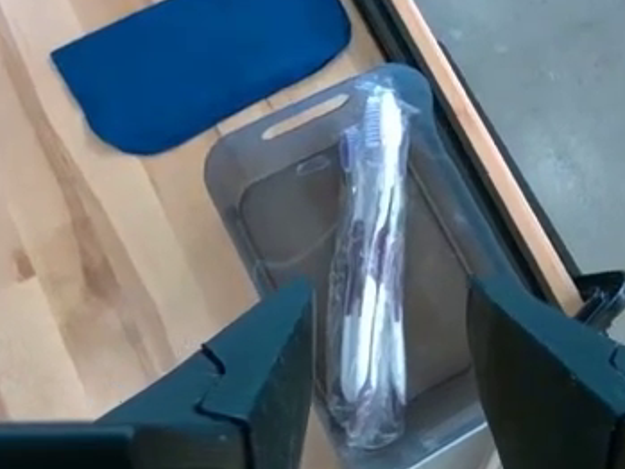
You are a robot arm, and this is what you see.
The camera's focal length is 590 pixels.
What's the remaining forward stroke to the wrapped toothbrush (m)? Answer in a sentence. -> To be level with the wrapped toothbrush, the gripper must still advance 0.213 meters.
Does the TCP fall short of the grey bin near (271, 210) after 0.1 meters along its heading? Reply YES or NO. -> YES
Left or right of the claw is the grey bin? Answer in a sentence. -> To reach the grey bin, the hand has to go left.
